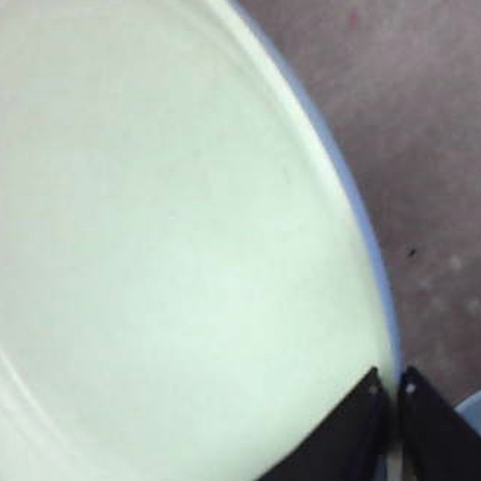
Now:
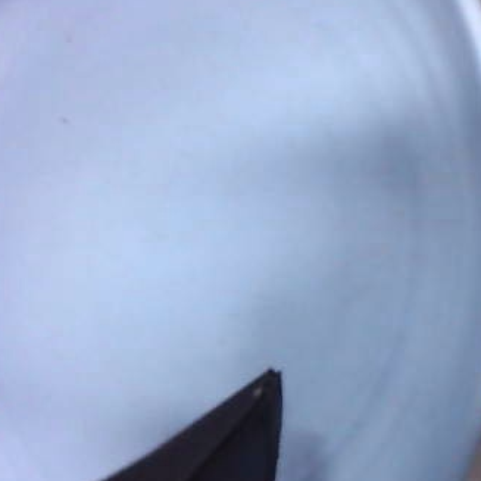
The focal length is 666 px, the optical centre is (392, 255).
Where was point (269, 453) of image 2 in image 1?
on the gripper
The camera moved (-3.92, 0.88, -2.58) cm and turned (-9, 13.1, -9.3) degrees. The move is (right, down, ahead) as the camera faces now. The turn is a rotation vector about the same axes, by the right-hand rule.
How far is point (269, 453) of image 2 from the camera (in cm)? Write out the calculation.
Match in image 1: it moves with the camera, so can't triangulate
Depth ~ 11.9 cm
